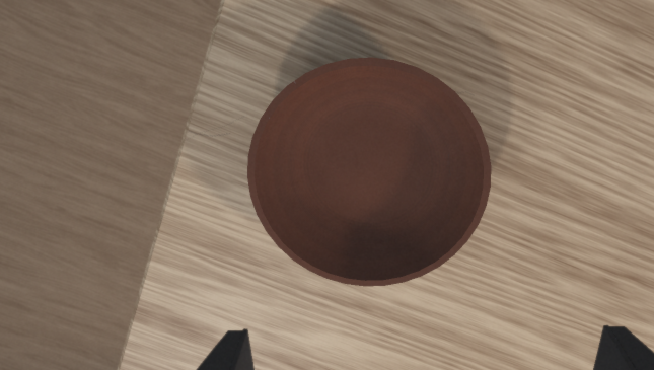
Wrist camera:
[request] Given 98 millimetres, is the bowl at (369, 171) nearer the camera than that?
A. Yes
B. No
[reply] B. No
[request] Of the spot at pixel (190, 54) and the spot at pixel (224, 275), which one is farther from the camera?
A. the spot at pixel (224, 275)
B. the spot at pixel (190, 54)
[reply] B. the spot at pixel (190, 54)
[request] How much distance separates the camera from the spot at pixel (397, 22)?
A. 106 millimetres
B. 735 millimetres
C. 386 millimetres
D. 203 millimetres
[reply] D. 203 millimetres
